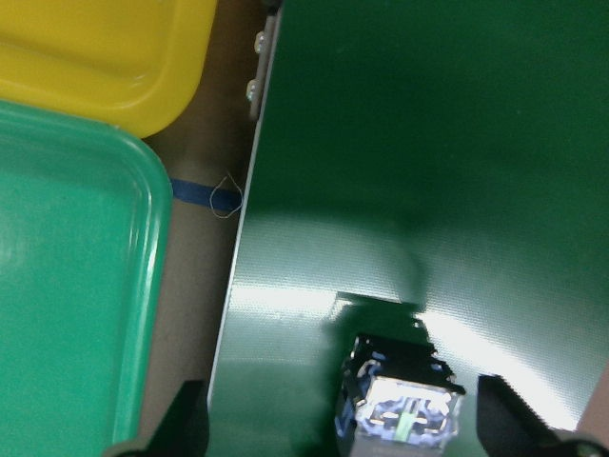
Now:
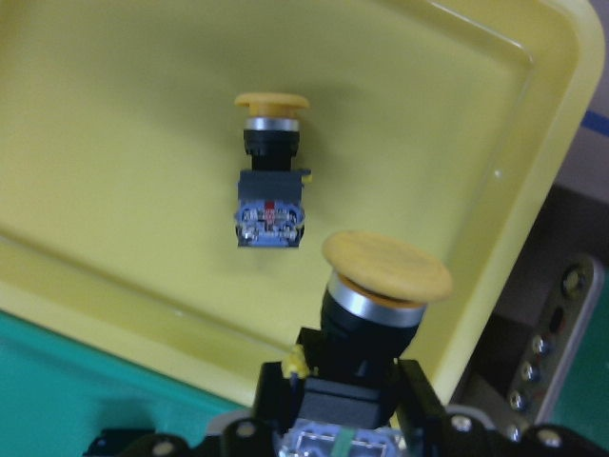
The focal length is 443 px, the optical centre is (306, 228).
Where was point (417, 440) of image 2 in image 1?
on the gripper
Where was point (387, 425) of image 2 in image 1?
moved
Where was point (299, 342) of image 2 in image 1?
moved
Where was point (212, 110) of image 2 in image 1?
out of view
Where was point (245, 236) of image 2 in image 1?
out of view
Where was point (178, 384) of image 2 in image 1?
out of view
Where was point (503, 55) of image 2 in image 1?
out of view
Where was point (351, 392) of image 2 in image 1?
moved
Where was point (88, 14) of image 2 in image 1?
out of view
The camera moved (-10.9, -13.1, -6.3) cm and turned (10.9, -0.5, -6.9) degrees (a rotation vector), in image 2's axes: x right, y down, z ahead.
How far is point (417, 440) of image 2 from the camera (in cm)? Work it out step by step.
Match in image 1: it moves with the camera, so can't triangulate
Depth ≈ 12.4 cm
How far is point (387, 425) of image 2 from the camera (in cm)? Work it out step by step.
Match in image 1: it moved, so can't triangulate
Depth ≈ 14.0 cm
